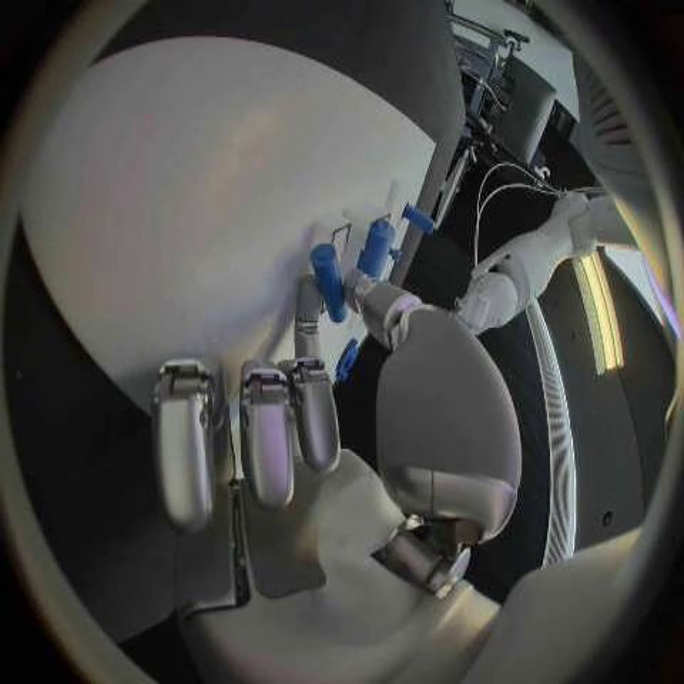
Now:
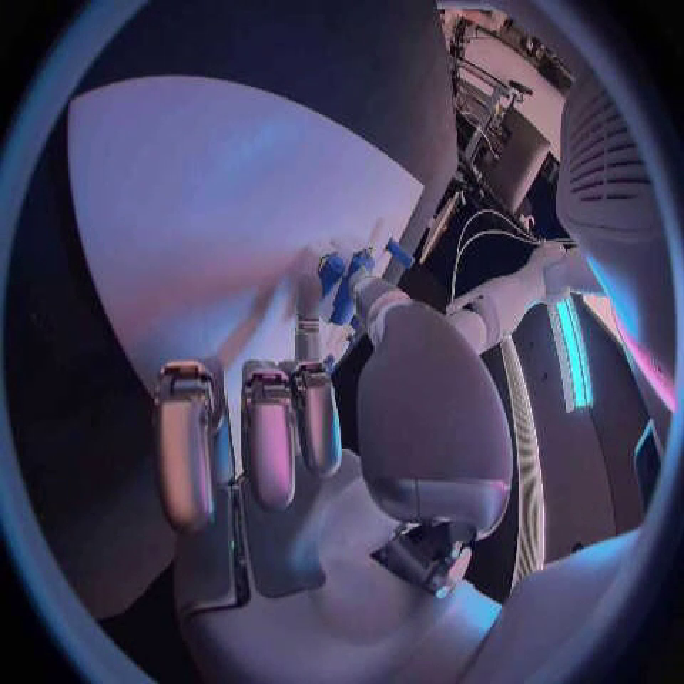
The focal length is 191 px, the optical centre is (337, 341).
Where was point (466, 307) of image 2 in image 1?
[493, 269]
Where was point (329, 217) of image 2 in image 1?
[338, 185]
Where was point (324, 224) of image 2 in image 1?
[333, 194]
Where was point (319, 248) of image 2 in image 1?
[331, 222]
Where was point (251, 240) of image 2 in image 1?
[247, 224]
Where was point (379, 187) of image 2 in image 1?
[390, 146]
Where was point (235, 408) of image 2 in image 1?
hidden
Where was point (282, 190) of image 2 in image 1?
[277, 159]
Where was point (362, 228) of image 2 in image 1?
[376, 195]
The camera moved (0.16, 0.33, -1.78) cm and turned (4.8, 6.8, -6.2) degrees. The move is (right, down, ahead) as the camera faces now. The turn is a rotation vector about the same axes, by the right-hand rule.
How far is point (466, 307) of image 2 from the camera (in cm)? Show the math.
In image 1: (493, 269)
Lens distortion: too large to triangulate
Depth by eye ≈ 36.3 cm
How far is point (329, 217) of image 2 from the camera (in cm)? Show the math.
In image 1: (338, 185)
Lens distortion: too large to triangulate
Depth by eye ≈ 13.0 cm
